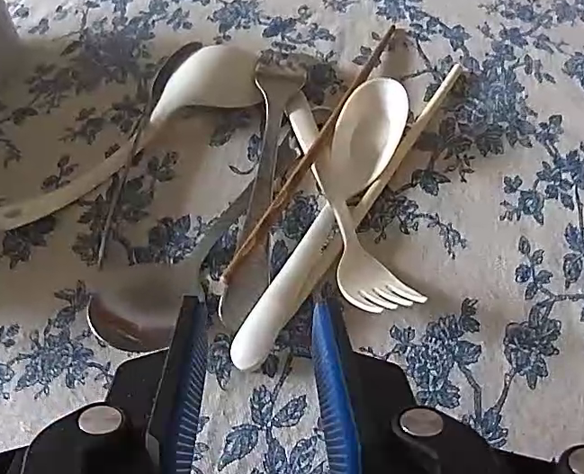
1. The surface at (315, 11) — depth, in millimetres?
about 339 mm
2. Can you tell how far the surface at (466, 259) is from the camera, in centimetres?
about 23.2 cm
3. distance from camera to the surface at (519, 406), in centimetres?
about 19.4 cm
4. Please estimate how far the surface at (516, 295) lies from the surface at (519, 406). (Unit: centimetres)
about 4.9 cm
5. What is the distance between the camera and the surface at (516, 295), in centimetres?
about 22.1 cm
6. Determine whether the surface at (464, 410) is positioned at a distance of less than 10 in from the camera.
yes
